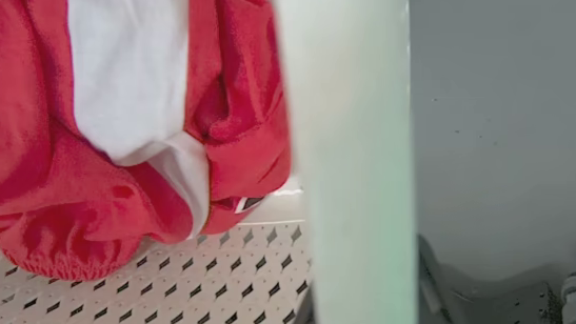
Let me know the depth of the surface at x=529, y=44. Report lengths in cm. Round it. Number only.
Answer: 38
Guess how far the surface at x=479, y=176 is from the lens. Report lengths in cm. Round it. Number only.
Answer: 43
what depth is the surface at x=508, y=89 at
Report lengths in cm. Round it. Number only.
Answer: 40
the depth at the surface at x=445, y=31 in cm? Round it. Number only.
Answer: 40
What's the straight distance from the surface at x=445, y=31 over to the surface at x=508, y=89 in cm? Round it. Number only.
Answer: 7
